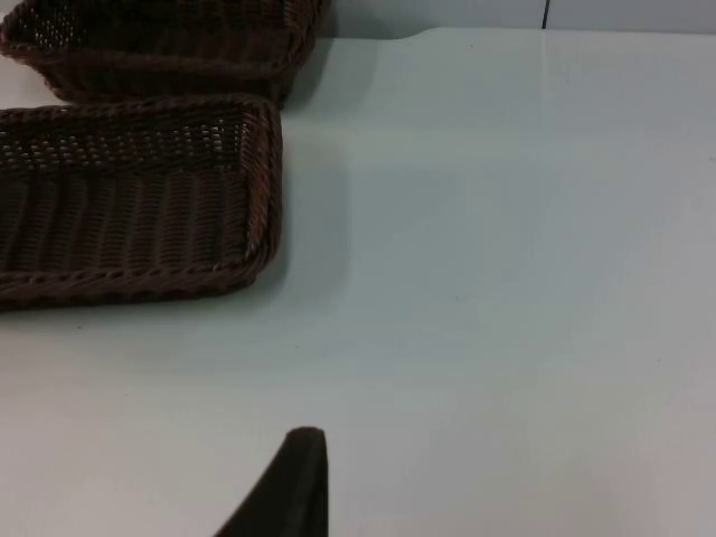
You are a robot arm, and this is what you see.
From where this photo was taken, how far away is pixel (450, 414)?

42.9 cm

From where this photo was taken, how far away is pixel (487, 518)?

38.5 cm

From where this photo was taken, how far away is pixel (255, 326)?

48.1 cm

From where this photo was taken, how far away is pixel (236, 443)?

42.2 cm

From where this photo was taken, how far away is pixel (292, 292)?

50.0 cm

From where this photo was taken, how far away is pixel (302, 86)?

67.3 cm

